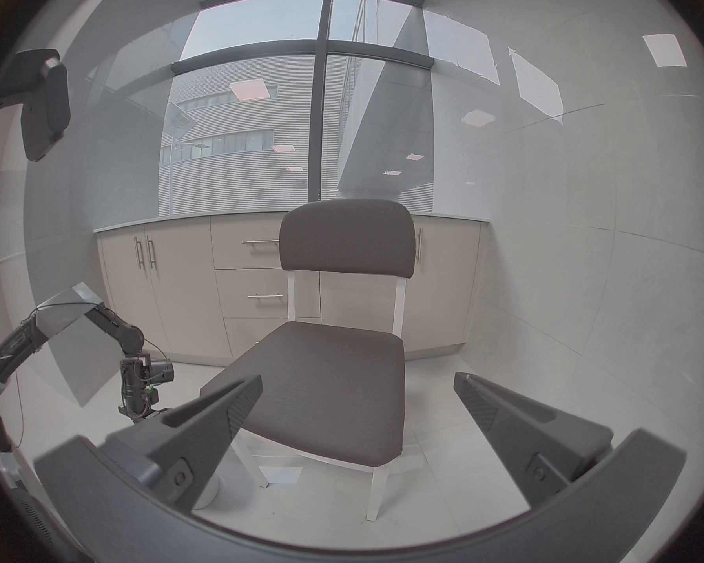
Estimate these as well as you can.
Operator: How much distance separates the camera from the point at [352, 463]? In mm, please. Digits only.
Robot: 233
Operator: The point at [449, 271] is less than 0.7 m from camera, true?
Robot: no
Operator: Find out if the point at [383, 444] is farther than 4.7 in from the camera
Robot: yes
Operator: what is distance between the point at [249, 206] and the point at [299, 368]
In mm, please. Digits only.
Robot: 1131
